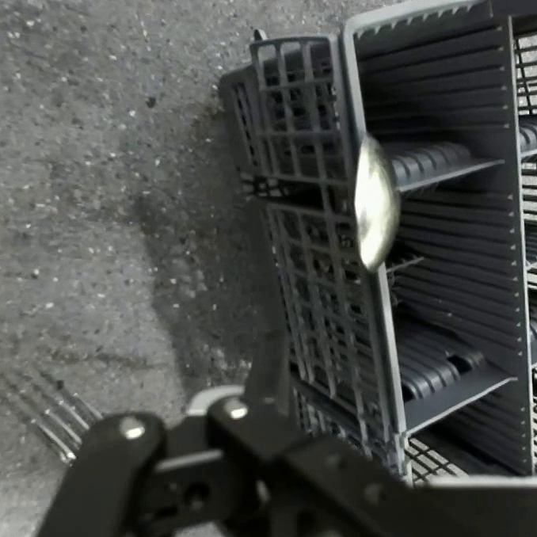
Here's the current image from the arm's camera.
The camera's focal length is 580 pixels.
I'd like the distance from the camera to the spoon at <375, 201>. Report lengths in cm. Approx. 17.3 cm.
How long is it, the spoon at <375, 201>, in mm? Approx. 39 mm.
